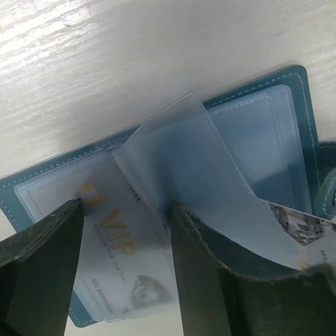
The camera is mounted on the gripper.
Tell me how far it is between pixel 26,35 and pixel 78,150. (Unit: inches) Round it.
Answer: 2 in
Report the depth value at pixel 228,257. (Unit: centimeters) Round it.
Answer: 8 cm
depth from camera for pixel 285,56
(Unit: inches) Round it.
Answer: 5 in
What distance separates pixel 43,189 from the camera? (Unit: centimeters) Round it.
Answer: 14 cm
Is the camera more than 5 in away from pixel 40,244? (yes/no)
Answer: no
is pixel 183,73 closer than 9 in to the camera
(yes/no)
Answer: yes
